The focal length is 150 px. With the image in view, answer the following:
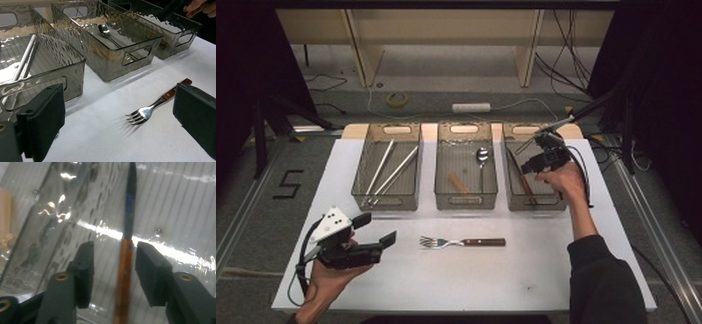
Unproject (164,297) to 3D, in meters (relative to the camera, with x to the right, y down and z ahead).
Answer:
(0.028, 0.028, 0.075)

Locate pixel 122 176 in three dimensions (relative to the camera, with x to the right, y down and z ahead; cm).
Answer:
(2.0, -9.1, 20.1)

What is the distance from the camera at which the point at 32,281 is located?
0.520 ft

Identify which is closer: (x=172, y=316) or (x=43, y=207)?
(x=172, y=316)

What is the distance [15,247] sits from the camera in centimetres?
12.3

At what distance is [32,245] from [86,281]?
0.306ft

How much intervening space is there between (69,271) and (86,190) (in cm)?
9.0

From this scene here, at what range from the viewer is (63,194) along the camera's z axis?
0.533ft

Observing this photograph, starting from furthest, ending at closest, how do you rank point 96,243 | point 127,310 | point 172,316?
point 96,243
point 127,310
point 172,316

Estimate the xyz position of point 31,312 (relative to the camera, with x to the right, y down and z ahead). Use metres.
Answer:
(-0.033, 0.030, 0.062)

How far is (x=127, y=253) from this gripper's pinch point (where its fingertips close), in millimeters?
69

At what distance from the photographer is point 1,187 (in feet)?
0.76

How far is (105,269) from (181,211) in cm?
11.7

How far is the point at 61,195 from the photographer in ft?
0.52

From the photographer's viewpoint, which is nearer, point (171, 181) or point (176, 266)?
point (176, 266)

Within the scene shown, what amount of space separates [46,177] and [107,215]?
0.287 feet

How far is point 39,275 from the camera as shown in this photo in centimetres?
16.8

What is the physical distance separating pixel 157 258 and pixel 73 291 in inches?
1.86

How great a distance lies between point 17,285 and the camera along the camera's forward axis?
138 mm

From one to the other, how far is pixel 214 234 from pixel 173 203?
0.190 feet

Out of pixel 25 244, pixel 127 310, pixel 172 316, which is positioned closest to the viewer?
pixel 172 316

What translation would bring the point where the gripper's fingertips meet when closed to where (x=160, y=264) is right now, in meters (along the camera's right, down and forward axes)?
(0.021, 0.004, -0.039)

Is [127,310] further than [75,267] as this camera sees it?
Yes

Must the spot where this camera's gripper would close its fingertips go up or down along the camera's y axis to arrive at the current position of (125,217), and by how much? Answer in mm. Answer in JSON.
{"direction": "up", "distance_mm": 39}

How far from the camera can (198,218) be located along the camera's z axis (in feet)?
0.58

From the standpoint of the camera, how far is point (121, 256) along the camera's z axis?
180 mm

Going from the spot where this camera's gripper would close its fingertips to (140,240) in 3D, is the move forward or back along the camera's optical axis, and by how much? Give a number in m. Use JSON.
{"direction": "forward", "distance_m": 0.069}
